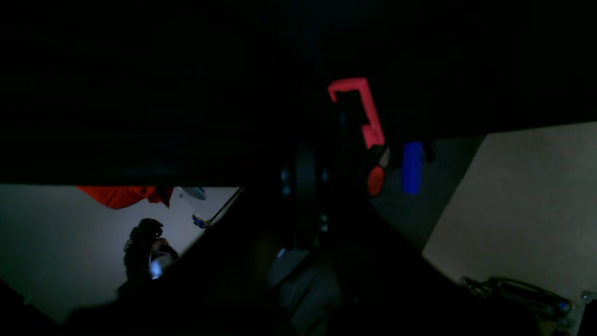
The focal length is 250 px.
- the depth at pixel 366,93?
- 6.4 in.
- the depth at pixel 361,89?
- 6.3 in.
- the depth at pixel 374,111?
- 6.7 in.
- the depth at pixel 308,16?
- 5.4 in.
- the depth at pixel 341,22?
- 5.5 in.
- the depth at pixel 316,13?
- 5.4 in.
